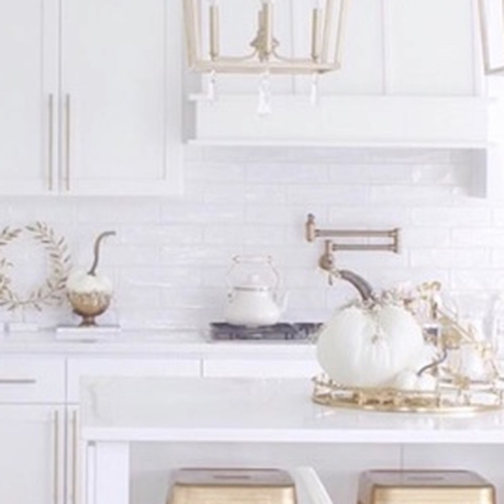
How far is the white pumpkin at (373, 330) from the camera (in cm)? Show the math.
Opposite edges: (346, 269), (346, 391)
Real size ≈ 28.8 cm
Apparent size = 391 - 269 = 122 px
Focal length ≈ 1990 px
Depth = focal length × real size / apparent size = 1990 × 28.8 / 122 = 469.8 cm
